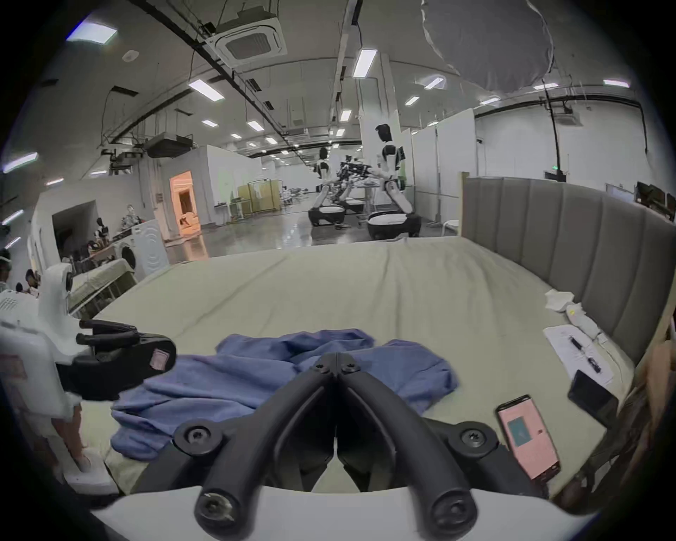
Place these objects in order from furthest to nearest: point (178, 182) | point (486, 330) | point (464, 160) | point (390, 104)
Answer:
1. point (178, 182)
2. point (390, 104)
3. point (464, 160)
4. point (486, 330)

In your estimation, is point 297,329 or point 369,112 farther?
point 369,112

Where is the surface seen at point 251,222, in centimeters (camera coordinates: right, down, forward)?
(-277.6, -155.0, 595.4)

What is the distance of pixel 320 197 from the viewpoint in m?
3.704

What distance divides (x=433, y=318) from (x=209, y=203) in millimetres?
7614

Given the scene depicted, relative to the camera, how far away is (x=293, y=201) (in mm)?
7275

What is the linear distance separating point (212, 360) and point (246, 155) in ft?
29.571

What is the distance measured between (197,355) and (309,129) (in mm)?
9214

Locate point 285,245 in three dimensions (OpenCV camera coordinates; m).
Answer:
(-0.835, -0.405, 3.086)

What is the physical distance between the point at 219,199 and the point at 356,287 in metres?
7.466

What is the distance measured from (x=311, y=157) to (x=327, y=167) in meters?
4.679

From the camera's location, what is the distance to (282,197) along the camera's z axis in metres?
7.280

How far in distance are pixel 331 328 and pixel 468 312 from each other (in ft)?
1.114

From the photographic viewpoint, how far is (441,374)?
26.6 cm

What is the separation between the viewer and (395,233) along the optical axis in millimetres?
2425

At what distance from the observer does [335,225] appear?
3635 millimetres

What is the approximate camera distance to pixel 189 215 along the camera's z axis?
6106mm

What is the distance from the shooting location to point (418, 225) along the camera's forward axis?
2.406 metres

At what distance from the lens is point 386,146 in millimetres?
2054

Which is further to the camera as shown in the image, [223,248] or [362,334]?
[223,248]

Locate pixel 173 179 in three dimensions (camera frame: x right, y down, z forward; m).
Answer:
(-6.279, -3.486, 5.382)

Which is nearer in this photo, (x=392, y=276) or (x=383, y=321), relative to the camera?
(x=383, y=321)

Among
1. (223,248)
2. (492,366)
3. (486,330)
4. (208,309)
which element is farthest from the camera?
(223,248)
